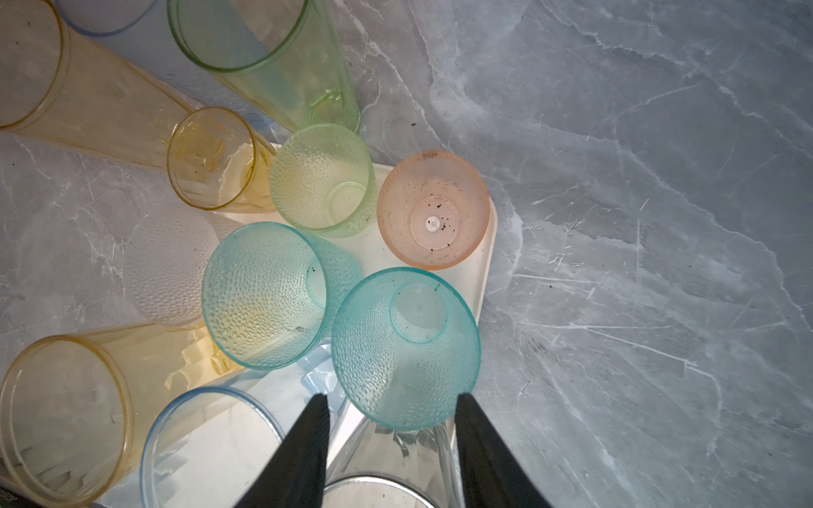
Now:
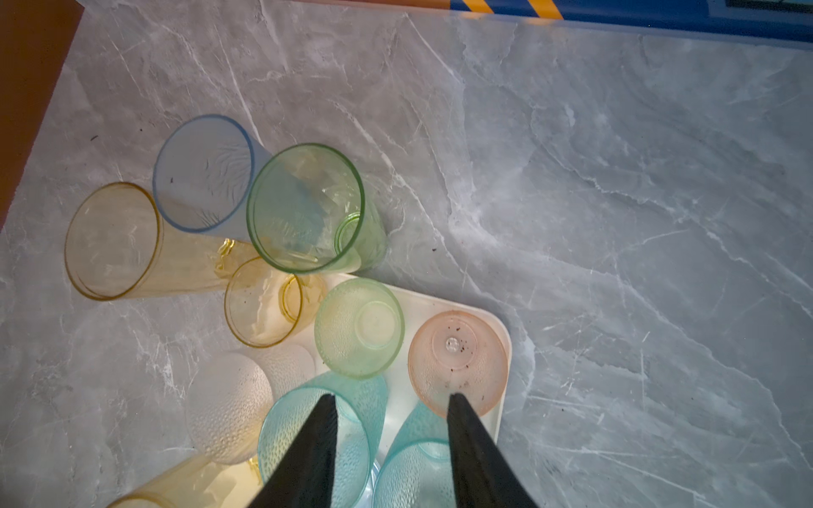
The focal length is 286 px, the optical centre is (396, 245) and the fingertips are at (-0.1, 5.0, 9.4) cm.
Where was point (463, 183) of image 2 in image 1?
[447, 48]
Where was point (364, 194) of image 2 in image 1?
out of view
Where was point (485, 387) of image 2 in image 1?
[462, 249]
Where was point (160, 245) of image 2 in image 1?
[66, 61]
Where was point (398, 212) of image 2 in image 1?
[372, 84]
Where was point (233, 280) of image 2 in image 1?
[175, 143]
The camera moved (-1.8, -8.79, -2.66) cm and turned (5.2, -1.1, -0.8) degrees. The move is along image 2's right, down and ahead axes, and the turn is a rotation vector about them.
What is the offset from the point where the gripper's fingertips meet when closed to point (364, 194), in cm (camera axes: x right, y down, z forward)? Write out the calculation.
Same point in image 1: out of view, so can't triangulate
Estimated depth ≈ 18.5 cm
Right of the camera ≈ -2.1 cm
Down from the camera ≈ -3.1 cm
From the fingertips = (right, down, depth) - fingertips = (-2.1, -3.1, 18.5) - (-0.1, 5.0, 9.4) = (-2.0, -8.1, 9.1) cm
Between the fingers? no
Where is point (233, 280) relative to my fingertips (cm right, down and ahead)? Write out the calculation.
Same point in image 1: (175, 143)
Lens distortion: small
Without the rotation = (175, 143) rotated by (-5.2, 1.1, 0.8) degrees = (191, 170)
Parallax in y = 170 - 280 = -110 px
Pixels from centre = 170 - 245 = -75 px
Depth = (focal length * move down - pixels from centre * move ahead) / parallax = (286 * (-8.79) - (-75) * (-2.66)) / (-110) = (-2513.94 - 199.5) / (-110) = -2713.44 / (-110) = 24.7 cm
Right of the camera ≈ -14.1 cm
Down from the camera ≈ 2.7 cm
From the fingertips = (right, down, depth) - fingertips = (-14.1, 2.7, 24.7) - (-0.1, 5.0, 9.4) = (-14.0, -2.3, 15.3) cm
Between the fingers? no
